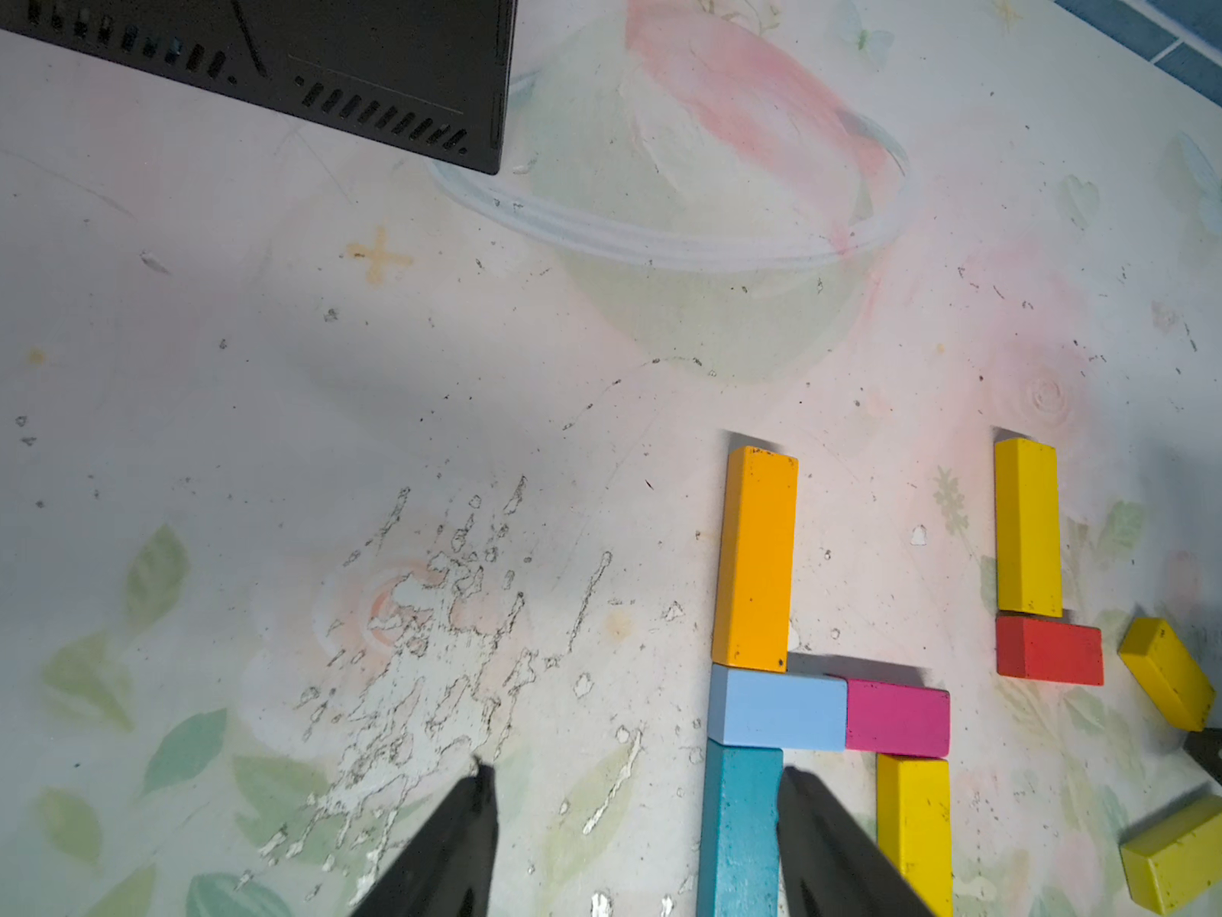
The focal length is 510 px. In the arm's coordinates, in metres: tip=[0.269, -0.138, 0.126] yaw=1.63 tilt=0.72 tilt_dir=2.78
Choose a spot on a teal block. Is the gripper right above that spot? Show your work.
Teal block: pixel (740, 827)
Spot straight below the gripper: (540, 667)
Gap right in the picture ≈ 0.080 m
Gap up in the picture ≈ -0.060 m
Picture right, in the arm's axes = (cos(yaw), sin(yaw)) = (cos(1.63), sin(1.63)) = (-0.059, 0.998)
Picture up, in the arm's axes = (-sin(yaw), cos(yaw)) = (-0.998, -0.059)
Move = gap right × picture right + gap up × picture up = 0.080 × (-0.059, 0.998) + (-0.060) × (-0.998, -0.059) = (0.055, 0.083) m
Target = tip + move = (0.269, -0.138) + (0.055, 0.083) = (0.324, -0.055) m
Length of the move = √(0.055² + 0.083²) = 0.100 m
Lined up (within 0.02 m)? 0.100 ≥ 0.02, so no
